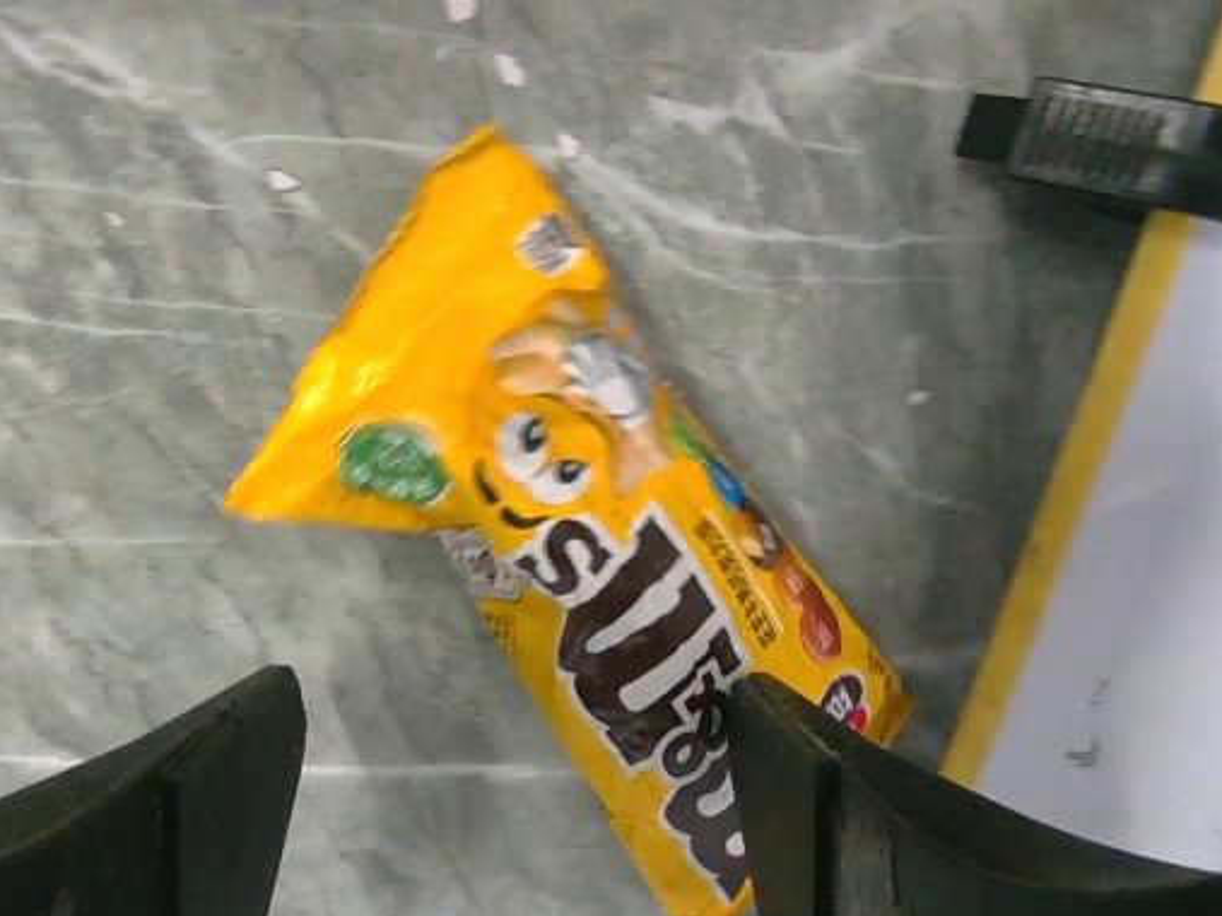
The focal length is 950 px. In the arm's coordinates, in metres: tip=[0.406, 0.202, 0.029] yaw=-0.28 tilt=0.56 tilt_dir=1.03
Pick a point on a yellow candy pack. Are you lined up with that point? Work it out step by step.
Yellow candy pack: pixel (480, 403)
Going straight down, the gripper lands at: (531, 678)
Error right in the image ≈ -0.008 m
Error up in the image ≈ 0.045 m
Image right, in the arm's axes = (cos(yaw), sin(yaw)) = (cos(-0.28), sin(-0.28)) = (0.961, -0.276)
Image up, in the arm's axes = (-sin(yaw), cos(yaw)) = (0.276, 0.961)
Move = error right · image right + error up · image up = -0.008 · (0.961, -0.276) + 0.045 · (0.276, 0.961) = (0.005, 0.045) m
New position = tip + move = (0.406, 0.202) + (0.005, 0.045) = (0.411, 0.247) m
Length of the move = √(0.005² + 0.045²) = 0.045 m
Lined up (within 0.02 m)? 0.045 ≥ 0.02, so no
